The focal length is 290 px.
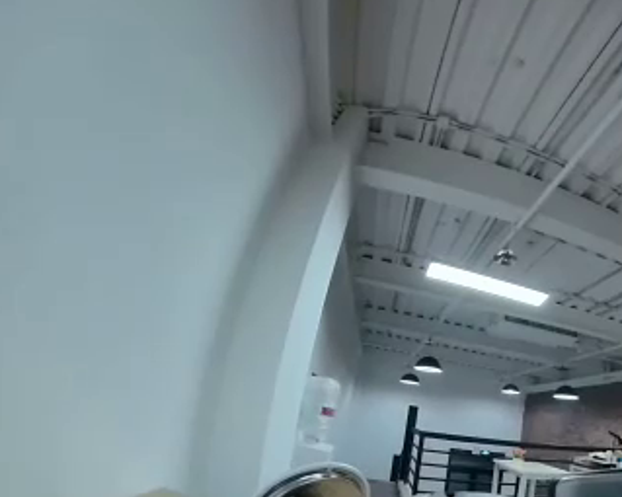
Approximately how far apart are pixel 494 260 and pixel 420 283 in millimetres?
1601

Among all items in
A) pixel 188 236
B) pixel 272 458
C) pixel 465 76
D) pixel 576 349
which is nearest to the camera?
pixel 188 236

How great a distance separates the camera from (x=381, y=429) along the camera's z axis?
385.0 cm

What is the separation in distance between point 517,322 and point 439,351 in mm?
1369

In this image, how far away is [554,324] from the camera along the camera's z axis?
284.6 centimetres

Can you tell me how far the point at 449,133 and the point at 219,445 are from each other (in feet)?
7.371

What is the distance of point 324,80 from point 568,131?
149.3 centimetres

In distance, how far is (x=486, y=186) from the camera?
181.6 cm

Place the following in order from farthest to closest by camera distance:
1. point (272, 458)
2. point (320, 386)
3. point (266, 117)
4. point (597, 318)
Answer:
1. point (597, 318)
2. point (320, 386)
3. point (266, 117)
4. point (272, 458)

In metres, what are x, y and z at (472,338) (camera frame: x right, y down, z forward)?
(2.348, 1.270, 3.766)

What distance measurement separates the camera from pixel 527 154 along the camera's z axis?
5.686 ft

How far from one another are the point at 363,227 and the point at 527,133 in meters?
1.923

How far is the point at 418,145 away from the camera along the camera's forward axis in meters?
2.078

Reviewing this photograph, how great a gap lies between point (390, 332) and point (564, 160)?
11.170ft

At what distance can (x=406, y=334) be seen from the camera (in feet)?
13.488

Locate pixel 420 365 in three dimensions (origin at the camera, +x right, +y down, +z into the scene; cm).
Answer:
(153.6, 169.8, 389.1)

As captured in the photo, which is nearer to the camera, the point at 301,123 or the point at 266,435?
the point at 266,435

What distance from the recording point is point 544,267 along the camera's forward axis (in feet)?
8.171

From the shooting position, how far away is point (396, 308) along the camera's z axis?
428.7cm

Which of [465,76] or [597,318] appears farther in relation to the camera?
[597,318]

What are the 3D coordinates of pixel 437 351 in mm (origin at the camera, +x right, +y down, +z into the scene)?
(1917, 1580, 4106)

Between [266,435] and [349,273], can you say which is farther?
[349,273]

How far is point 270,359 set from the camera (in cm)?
128.8
